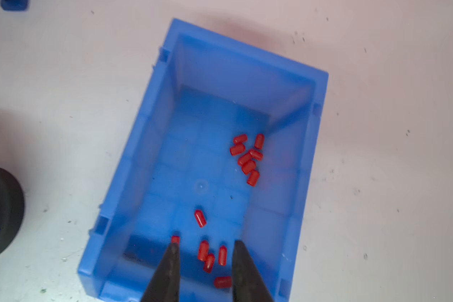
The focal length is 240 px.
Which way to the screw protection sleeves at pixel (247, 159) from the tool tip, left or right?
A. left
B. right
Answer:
B
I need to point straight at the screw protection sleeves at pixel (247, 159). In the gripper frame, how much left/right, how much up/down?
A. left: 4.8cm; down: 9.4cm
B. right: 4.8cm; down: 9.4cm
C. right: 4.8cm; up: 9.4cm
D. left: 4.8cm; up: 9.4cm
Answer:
B
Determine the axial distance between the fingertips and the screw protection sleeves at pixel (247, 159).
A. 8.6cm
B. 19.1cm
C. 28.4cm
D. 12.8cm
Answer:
B
